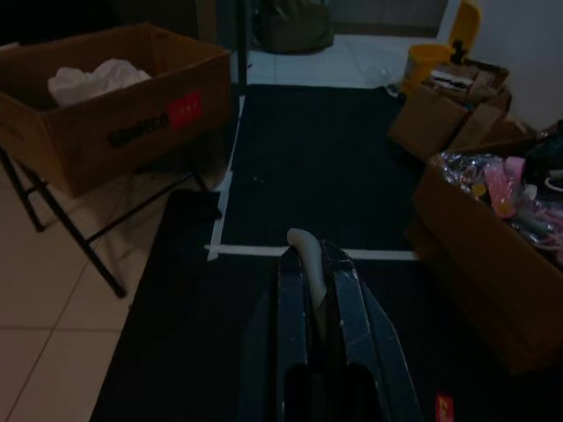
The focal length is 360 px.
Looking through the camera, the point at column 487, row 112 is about 124.3 centimeters away.
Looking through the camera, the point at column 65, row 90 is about 77.7 centimeters away.
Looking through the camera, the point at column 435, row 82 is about 140.5 centimeters away.
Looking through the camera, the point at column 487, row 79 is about 134.0 centimeters away.
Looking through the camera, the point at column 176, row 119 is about 83.8 centimeters away.
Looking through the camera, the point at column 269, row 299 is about 7.9 centimeters away.
